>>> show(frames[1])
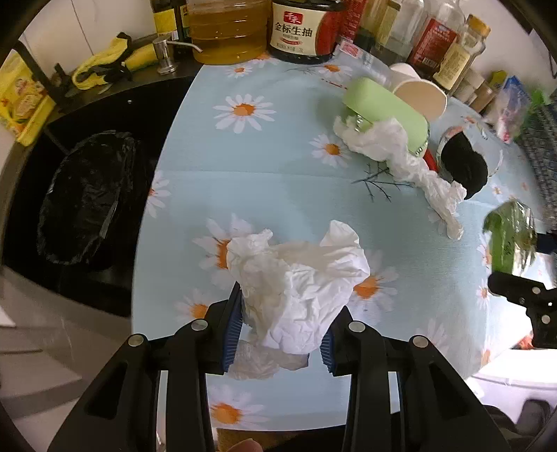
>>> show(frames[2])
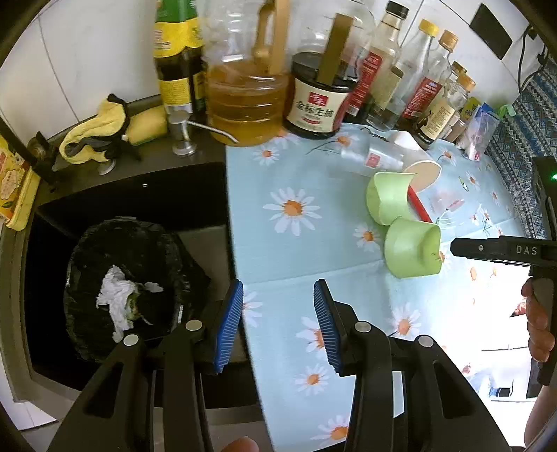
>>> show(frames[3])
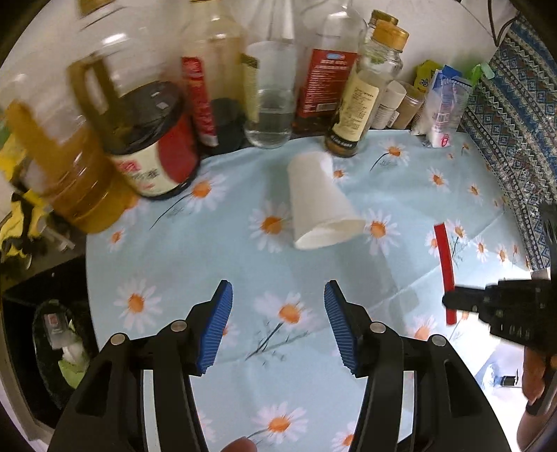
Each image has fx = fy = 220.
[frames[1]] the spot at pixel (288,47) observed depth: 22.0 cm
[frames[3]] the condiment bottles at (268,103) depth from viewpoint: 21.9 cm
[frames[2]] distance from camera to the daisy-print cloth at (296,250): 24.0 cm
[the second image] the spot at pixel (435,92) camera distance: 27.0 cm
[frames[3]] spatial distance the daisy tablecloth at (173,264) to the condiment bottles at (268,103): 21.0 cm
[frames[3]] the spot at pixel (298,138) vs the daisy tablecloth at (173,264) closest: the daisy tablecloth at (173,264)
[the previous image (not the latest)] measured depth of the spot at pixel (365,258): 24.7 cm
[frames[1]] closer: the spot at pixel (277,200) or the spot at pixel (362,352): the spot at pixel (362,352)
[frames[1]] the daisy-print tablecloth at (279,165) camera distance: 18.6 cm
